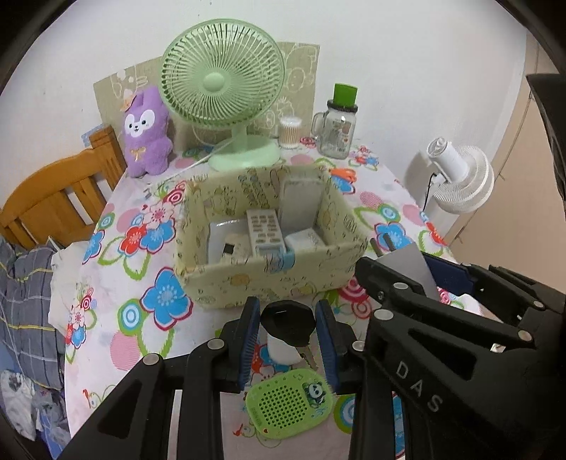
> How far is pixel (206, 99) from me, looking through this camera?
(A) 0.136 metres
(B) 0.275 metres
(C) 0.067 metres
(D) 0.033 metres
B
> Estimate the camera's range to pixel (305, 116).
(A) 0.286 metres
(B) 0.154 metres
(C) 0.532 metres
C
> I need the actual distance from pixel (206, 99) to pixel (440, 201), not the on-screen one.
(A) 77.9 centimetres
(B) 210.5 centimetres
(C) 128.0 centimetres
A
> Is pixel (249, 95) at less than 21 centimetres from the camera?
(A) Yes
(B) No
B
